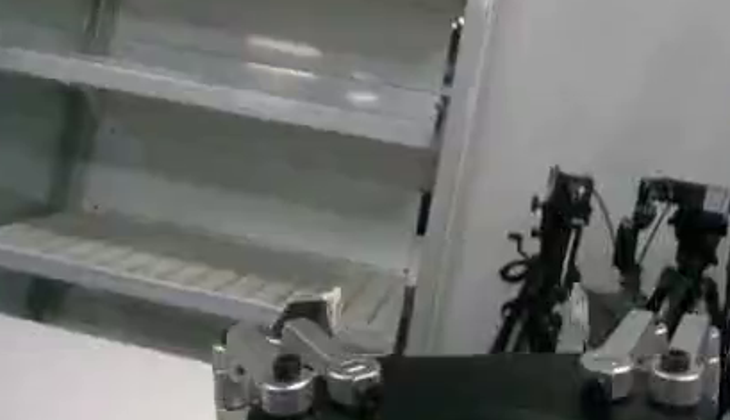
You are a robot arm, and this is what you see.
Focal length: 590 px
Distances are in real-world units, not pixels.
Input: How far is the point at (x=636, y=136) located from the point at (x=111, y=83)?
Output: 1.19 m.
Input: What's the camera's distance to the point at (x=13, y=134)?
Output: 1.38 m.
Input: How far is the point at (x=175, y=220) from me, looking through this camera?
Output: 1.54 m.
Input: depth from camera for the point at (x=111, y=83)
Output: 1.14 m.
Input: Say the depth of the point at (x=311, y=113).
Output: 1.04 m.
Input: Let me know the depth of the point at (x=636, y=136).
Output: 1.44 m.
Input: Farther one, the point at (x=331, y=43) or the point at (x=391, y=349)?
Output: The point at (x=331, y=43).
